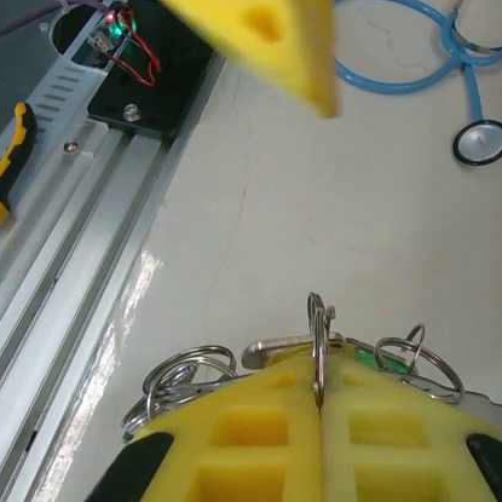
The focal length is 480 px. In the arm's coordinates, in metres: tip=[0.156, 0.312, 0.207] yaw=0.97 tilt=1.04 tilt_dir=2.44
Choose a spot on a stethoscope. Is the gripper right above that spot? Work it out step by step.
Stethoscope: pixel (480, 144)
Going straight down, the gripper lands at: (258, 462)
Gap right in the image ≈ 0.165 m
Gap up in the image ≈ 0.232 m
Image right, in the arm's axes = (cos(yaw), sin(yaw)) = (cos(0.97), sin(0.97)) = (0.565, 0.825)
Image up, in the arm's axes = (-sin(yaw), cos(yaw)) = (-0.825, 0.565)
Move = gap right · image right + gap up · image up = 0.165 · (0.565, 0.825) + 0.232 · (-0.825, 0.565) = (-0.098, 0.267) m
Goal = tip + move = (0.156, 0.312) + (-0.098, 0.267) = (0.058, 0.579) m
Distance to move = √((-0.098)² + 0.267²) = 0.284 m
Lined up (within 0.02 m)? 0.284 ≥ 0.02, so no
